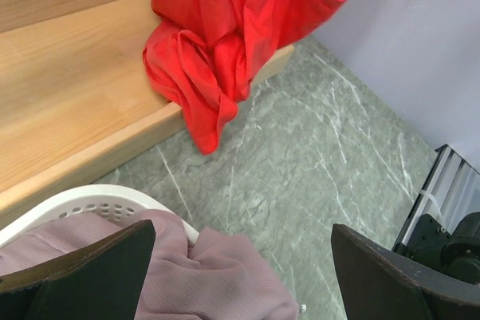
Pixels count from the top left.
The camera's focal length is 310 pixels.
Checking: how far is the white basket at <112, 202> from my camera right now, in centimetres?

29.0

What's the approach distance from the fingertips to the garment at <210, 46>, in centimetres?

27.3

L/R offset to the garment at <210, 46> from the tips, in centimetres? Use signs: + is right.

-4.8

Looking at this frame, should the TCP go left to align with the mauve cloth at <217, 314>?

yes

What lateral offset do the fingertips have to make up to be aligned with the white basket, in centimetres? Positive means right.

-12.7

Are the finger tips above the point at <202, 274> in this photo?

yes

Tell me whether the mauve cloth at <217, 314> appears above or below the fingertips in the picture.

below

